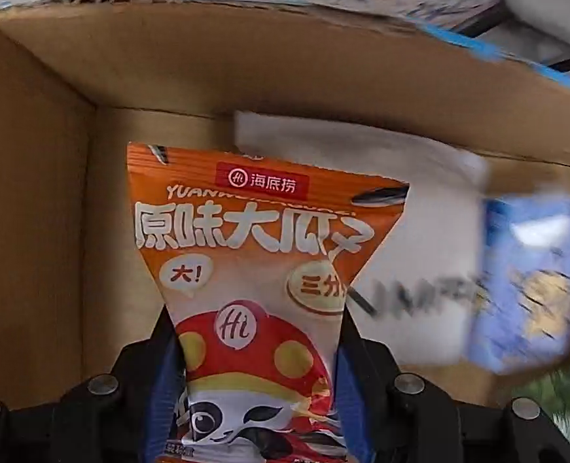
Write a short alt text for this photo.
A gripper holds an orange snack bag with a cartoon face above an open cardboard box containing a white package and a blue one.
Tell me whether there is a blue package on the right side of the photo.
Yes, there is a blue package on the right side.
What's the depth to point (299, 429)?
Point (299, 429) sits about 4.0in away.
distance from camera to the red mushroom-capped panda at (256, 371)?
Estimated at 3.9in.
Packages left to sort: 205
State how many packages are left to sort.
205 packages
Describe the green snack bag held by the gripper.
The snack bag held by the gripper is mostly orange, not green.
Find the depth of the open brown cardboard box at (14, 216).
4.1in from the camera.
